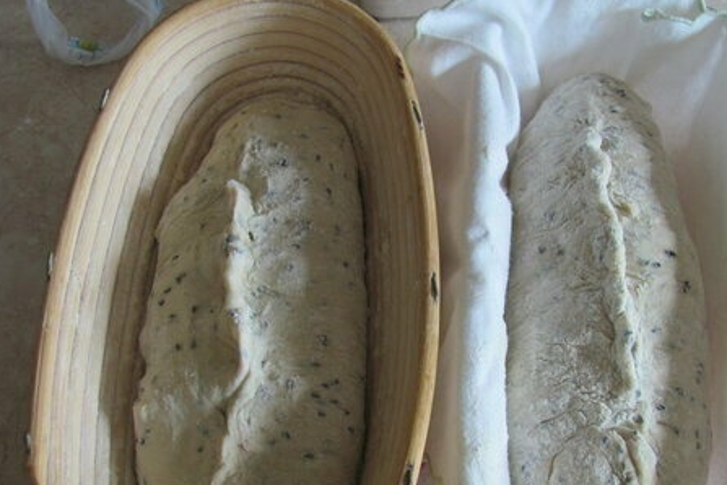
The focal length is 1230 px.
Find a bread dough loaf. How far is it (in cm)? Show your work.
Pixel: (600, 300)
Edge pixels: (587, 75), (617, 482)
Size in pixels = sqrt((617 - 587)^2 + (482 - 75)^2) = 408 px
Actual size ≈ 21.5 cm
Depth = focal length * actual size / size in pixels = 1230 * 21.5 / 408 = 64.8 cm
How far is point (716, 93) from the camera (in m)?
0.741
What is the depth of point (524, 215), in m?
0.695
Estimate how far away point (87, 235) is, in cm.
67.6
